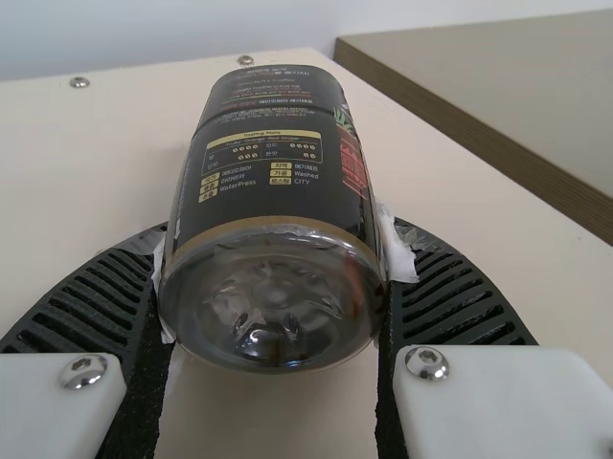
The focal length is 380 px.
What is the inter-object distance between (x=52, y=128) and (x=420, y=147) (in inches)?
9.53

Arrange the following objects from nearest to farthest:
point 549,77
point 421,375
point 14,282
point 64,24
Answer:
point 421,375
point 14,282
point 64,24
point 549,77

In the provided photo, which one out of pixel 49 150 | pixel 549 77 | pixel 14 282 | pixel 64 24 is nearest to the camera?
pixel 14 282

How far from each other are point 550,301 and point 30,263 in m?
0.242

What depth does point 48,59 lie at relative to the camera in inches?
12.57

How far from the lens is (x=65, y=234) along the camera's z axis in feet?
0.569

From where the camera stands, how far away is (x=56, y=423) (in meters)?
0.055

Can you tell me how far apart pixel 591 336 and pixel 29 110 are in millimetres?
340

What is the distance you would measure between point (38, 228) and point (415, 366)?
183 millimetres

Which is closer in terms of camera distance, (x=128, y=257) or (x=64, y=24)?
(x=128, y=257)

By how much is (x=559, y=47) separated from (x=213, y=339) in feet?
2.046

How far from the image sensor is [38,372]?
0.062 metres

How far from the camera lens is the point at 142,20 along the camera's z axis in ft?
1.118

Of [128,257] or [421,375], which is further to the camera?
[128,257]

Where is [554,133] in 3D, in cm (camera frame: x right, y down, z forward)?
(21.1, -8.2, 31.8)

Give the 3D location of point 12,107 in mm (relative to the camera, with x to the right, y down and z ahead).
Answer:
(-188, -78, 237)

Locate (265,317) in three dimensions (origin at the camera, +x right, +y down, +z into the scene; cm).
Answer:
(-1.0, 2.2, 9.4)

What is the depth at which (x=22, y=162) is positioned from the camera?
0.667 ft

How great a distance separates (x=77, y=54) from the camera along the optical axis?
0.328 meters

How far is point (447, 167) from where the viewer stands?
258 mm

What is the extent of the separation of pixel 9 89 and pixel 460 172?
0.310 metres

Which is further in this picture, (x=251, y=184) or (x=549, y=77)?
(x=549, y=77)

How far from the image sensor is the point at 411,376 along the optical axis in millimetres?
62
